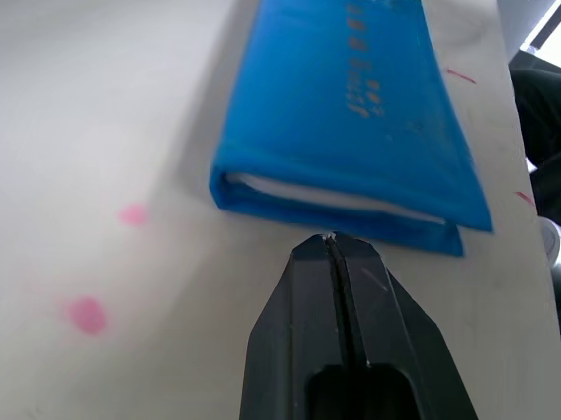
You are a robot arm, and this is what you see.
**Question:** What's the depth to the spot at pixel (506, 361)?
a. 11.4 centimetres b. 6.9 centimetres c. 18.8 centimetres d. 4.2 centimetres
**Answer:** a. 11.4 centimetres

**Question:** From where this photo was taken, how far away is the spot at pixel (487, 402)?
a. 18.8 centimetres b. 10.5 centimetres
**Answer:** b. 10.5 centimetres

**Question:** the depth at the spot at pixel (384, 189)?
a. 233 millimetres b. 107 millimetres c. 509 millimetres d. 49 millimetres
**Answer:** b. 107 millimetres

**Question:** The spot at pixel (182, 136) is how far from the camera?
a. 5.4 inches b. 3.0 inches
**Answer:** a. 5.4 inches

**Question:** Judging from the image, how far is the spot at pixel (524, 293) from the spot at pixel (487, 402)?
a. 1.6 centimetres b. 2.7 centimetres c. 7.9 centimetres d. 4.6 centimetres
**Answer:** d. 4.6 centimetres

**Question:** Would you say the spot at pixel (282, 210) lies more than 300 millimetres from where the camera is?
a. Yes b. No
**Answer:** b. No

